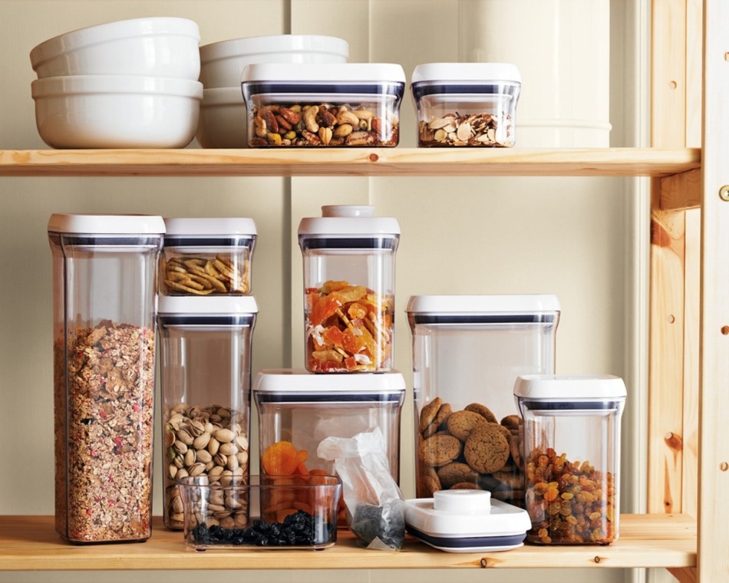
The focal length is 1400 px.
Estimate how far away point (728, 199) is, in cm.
138.3
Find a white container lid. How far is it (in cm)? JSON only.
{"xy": [324, 74], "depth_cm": 138.2}
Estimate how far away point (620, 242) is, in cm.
165.5
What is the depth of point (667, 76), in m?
1.596
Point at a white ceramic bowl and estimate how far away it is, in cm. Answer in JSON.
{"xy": [117, 110], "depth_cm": 138.3}
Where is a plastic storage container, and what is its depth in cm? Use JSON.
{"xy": [103, 373], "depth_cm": 138.2}
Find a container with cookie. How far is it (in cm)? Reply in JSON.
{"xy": [475, 387], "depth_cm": 145.1}
